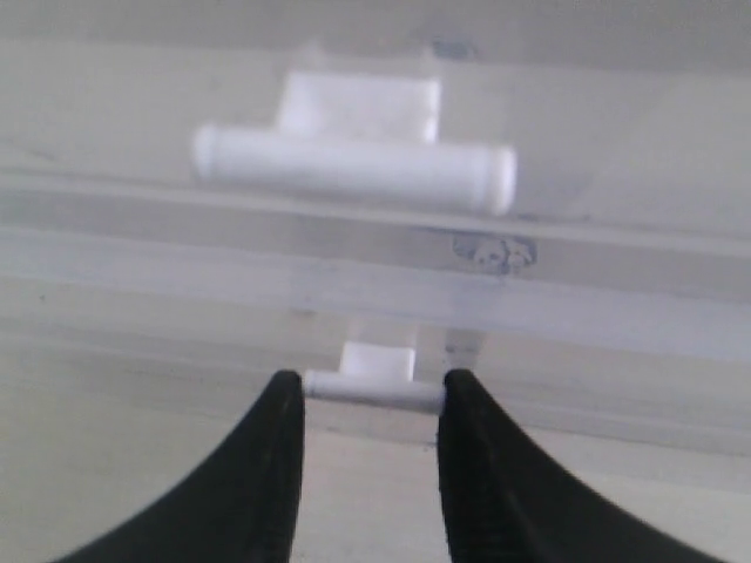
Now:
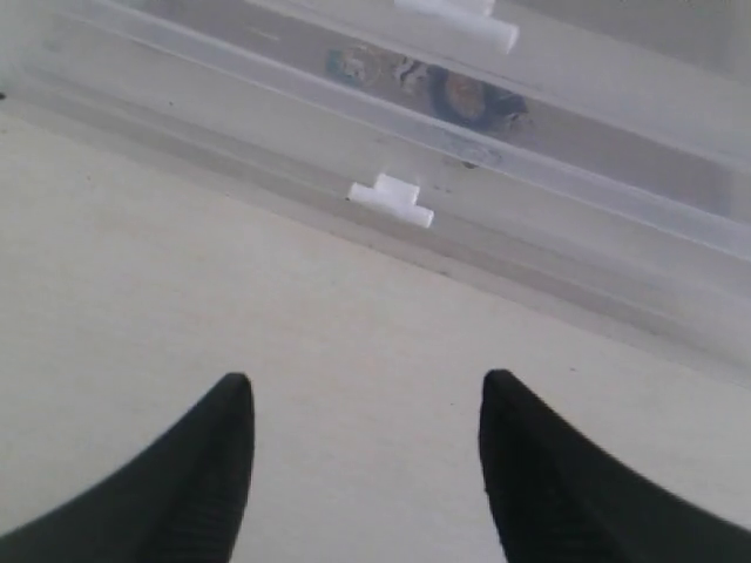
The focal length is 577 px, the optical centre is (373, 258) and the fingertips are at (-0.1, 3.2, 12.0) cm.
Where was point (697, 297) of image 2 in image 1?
out of view
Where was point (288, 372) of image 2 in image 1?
out of view
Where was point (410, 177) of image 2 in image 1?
[395, 340]
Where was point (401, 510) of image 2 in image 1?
out of view
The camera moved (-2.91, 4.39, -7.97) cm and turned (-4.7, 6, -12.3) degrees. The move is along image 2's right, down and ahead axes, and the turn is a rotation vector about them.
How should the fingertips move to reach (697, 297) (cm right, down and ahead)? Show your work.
Same point in image 1: out of view, so can't triangulate
Depth by eye: about 23.0 cm
Right of the camera = (x - centre x) * depth / focal length = (697 - 373) * 23.0 / 577 = 12.9 cm
Down from the camera = (y - centre y) * depth / focal length = (297 - 258) * 23.0 / 577 = 1.6 cm
From the fingertips = (right, down, depth) - fingertips = (12.9, 1.6, 23.0) - (-0.1, 3.2, 12.0) = (13.0, -1.6, 11.0) cm
Would closing now pinch that exact spot? no
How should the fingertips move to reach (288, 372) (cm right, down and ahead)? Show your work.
Same point in image 1: out of view, so can't triangulate
Depth by eye: about 20.5 cm
Right of the camera = (x - centre x) * depth / focal length = (288 - 373) * 20.5 / 577 = -3.0 cm
Down from the camera = (y - centre y) * depth / focal length = (372 - 258) * 20.5 / 577 = 4.1 cm
From the fingertips = (right, down, depth) - fingertips = (-3.0, 4.1, 20.5) - (-0.1, 3.2, 12.0) = (-2.9, 0.9, 8.5) cm
Would closing now pinch that exact spot? no
